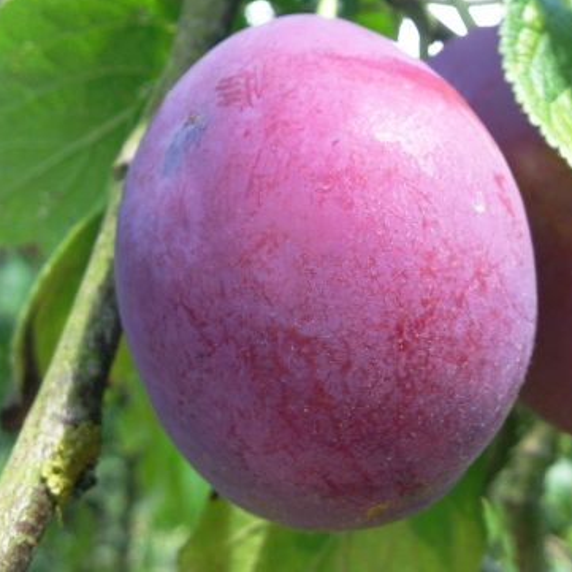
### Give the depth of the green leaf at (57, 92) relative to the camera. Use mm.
197 mm

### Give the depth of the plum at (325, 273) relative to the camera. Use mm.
139 mm

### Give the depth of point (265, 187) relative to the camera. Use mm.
141 mm

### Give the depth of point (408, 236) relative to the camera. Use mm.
142 mm

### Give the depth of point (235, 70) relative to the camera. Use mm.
150 mm

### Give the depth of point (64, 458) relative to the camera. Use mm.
136 mm

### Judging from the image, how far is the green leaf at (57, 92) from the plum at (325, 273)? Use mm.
71 mm

